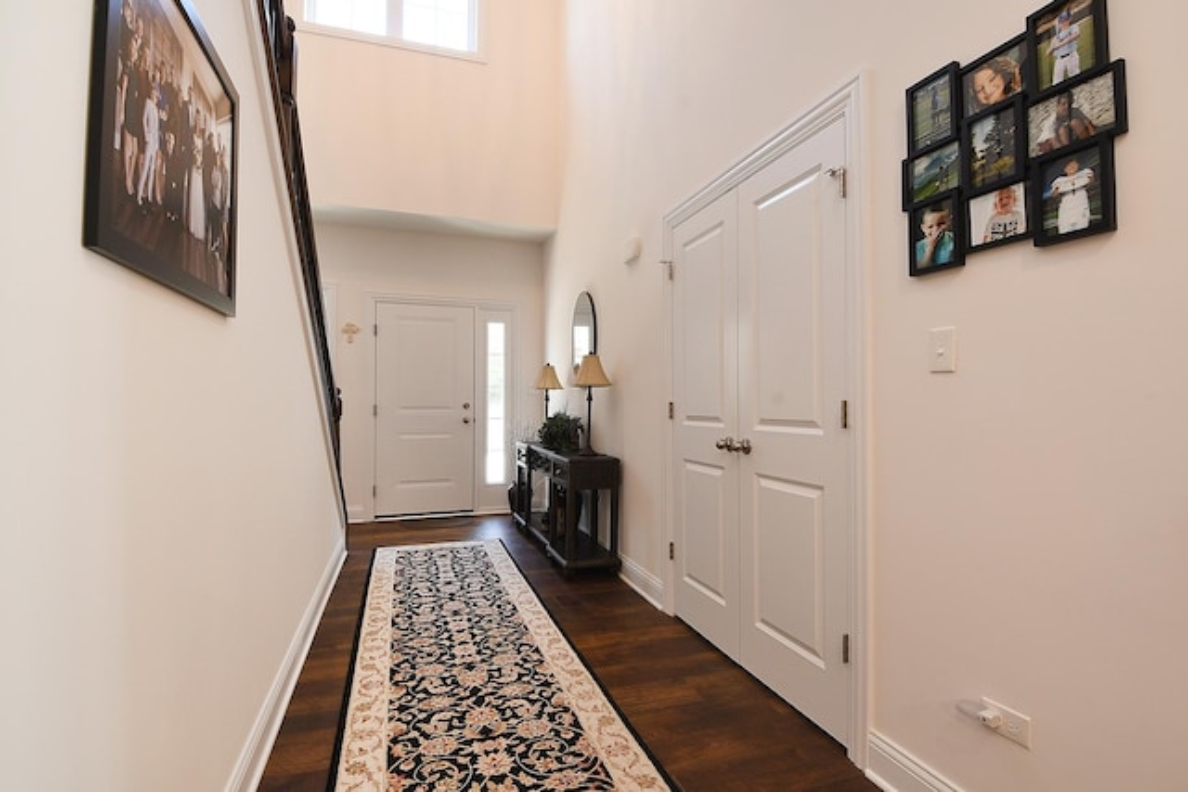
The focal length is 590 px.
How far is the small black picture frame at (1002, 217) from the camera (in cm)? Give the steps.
Edges: (1024, 182), (969, 250)
Actual size ≈ 20.7 cm
Apparent size = √((1024 - 969)² + (250 - 182)²) = 87 px
Distance = focal length · actual size / apparent size = 590 · 20.7 / 87 = 140.4 cm
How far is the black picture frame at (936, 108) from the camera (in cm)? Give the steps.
Edges: (958, 62), (909, 155)
Actual size ≈ 27.8 cm
Apparent size = √((958 - 909)² + (155 - 62)²) = 105 px
Distance = focal length · actual size / apparent size = 590 · 27.8 / 105 = 156.2 cm
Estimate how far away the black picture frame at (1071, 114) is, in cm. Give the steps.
Edges: (1027, 123), (1126, 95)
Actual size ≈ 21.4 cm
Apparent size = √((1126 - 1027)² + (123 - 95)²) = 103 px
Distance = focal length · actual size / apparent size = 590 · 21.4 / 103 = 122.6 cm
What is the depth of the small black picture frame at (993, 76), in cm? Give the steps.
Edges: (1023, 35), (963, 117)
Actual size ≈ 24.2 cm
Apparent size = √((1023 - 963)² + (117 - 35)²) = 102 px
Distance = focal length · actual size / apparent size = 590 · 24.2 / 102 = 140.0 cm
